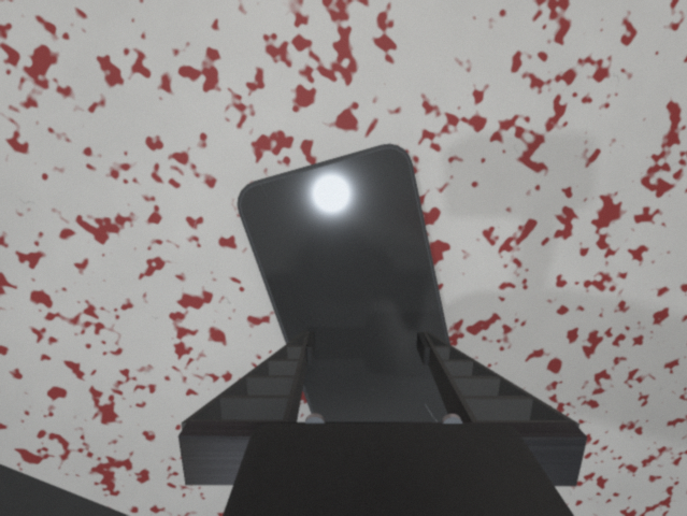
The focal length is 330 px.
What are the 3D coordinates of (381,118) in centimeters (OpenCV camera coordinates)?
(1.5, -5.8, 13.7)

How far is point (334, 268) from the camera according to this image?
144 millimetres

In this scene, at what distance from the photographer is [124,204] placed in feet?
0.461

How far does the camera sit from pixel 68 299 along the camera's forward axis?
0.491 ft

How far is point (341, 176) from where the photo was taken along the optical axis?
0.440 feet

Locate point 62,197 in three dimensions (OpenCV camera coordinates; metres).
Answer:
(-0.117, -0.025, 0.138)

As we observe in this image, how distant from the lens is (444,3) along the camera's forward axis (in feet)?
0.419

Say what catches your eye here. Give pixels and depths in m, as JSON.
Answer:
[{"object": "phone", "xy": [352, 281], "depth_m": 0.146}]

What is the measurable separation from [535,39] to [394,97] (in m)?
0.061

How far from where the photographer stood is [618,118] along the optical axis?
0.142m

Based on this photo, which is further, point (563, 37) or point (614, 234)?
point (614, 234)

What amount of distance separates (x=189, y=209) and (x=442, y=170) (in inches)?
4.34

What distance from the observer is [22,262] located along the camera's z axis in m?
0.144

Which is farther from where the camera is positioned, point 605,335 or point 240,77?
point 605,335

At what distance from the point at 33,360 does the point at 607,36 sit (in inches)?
11.36

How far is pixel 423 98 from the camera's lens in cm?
13.6

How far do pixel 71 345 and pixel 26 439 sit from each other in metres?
0.061
